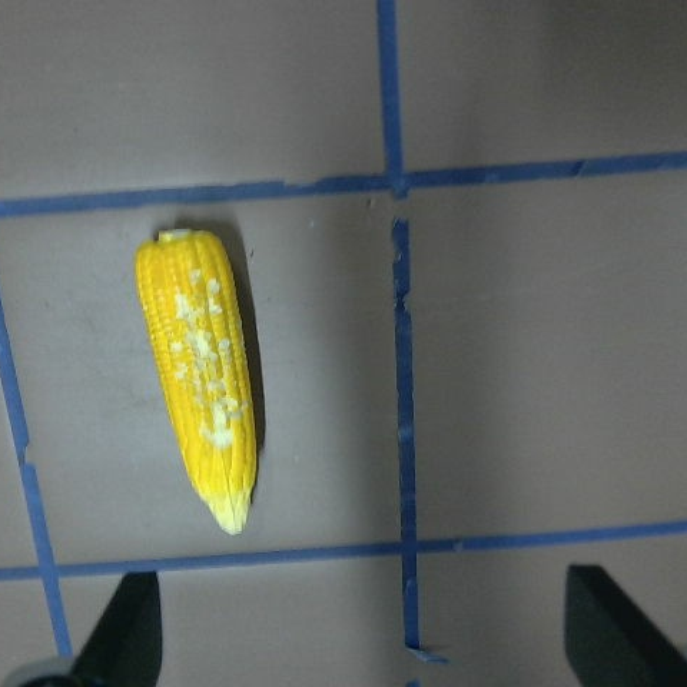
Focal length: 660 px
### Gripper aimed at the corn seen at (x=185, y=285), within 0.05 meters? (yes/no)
No

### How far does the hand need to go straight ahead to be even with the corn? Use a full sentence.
Ignoring sideways offset, the corn is ahead of the fingertips along the gripper's axis by 0.189 meters.

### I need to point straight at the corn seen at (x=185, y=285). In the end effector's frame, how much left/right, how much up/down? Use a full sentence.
In the gripper's frame, pointing the fingers straight at the corn seen at (x=185, y=285) calls for a shift of 0.076 meters to the left and 0.068 meters up.

